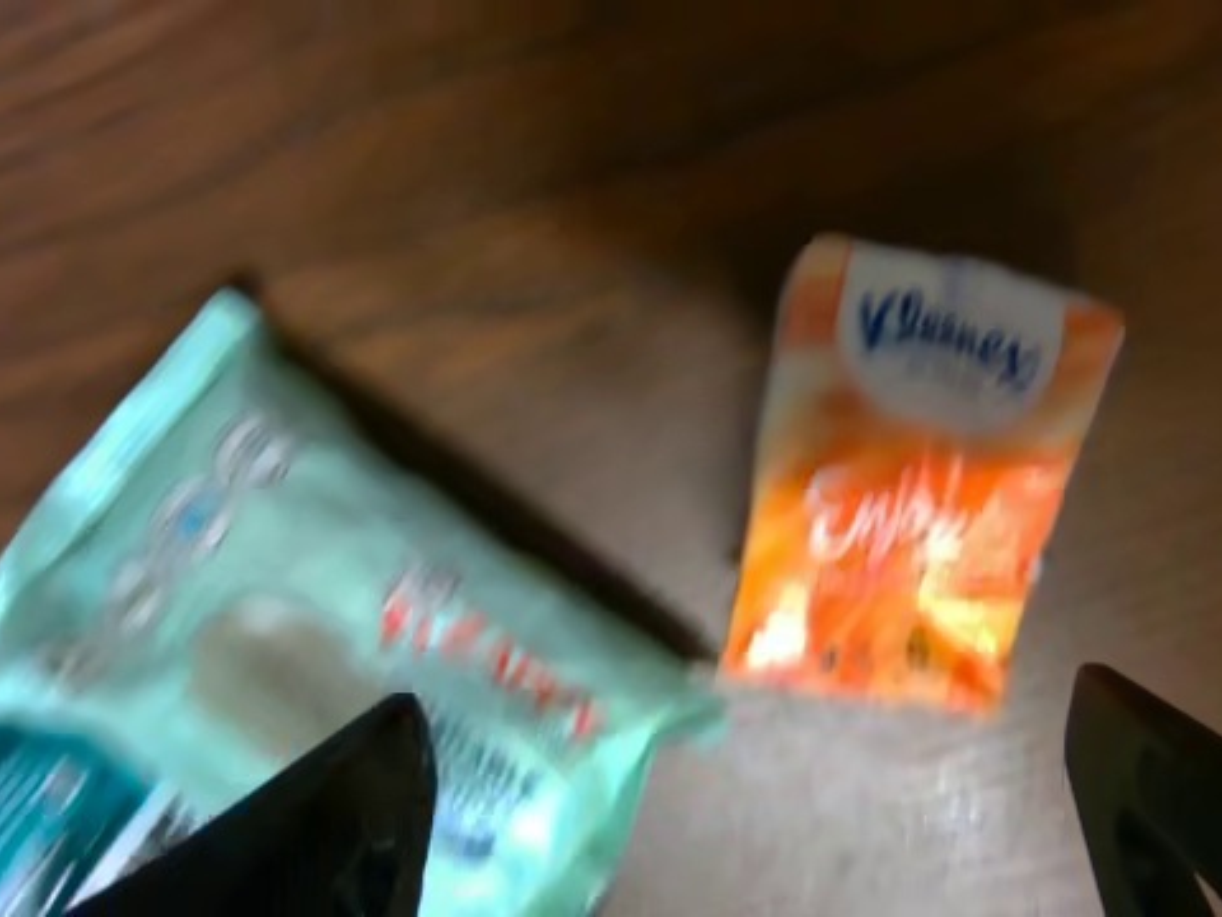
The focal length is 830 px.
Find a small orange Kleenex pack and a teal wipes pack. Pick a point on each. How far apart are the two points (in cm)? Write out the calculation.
Small orange Kleenex pack: pixel (945, 355), depth ≈ 12.6 cm
Teal wipes pack: pixel (238, 584), depth ≈ 13.9 cm
Offset across the image ≈ 12.2 cm
Depth offset = 13.9 - 12.6 = 1.3 cm
Total distance = sqrt(offset across the image^2 + depth offset^2) = sqrt(12.2^2 + 1.3^2) = 12.3 cm
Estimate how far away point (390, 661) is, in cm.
14.3
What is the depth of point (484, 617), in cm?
14.7
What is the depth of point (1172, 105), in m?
0.143
